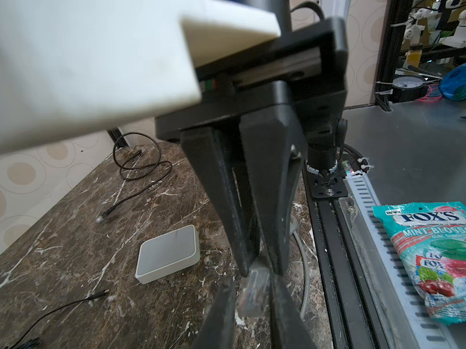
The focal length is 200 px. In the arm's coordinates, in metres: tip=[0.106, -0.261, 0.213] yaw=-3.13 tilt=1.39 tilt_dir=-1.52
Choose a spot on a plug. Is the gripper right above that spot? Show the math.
Plug: pixel (253, 287)
Going straight down, the gripper lands at: (250, 287)
Error right in the picture ≈ 0.002 m
Error up in the picture ≈ -0.001 m
Picture right, in the arm's axes = (cos(yaw), sin(yaw)) = (cos(-3.13), sin(-3.13)) = (-1.000, -0.012)
Picture up, in the arm's axes = (-sin(yaw), cos(yaw)) = (0.012, -1.000)
Move = error right * picture right + error up * picture up = 0.002 * (-1.000, -0.012) + (-0.001) * (0.012, -1.000) = (-0.002, 0.001) m
Target = tip + move = (0.106, -0.261) + (-0.002, 0.001) = (0.104, -0.260) m
Length of the move = sqrt((-0.002)^2 + 0.001^2) = 0.002 m
Lined up (within 0.02 m)? 0.002 < 0.02, so yes
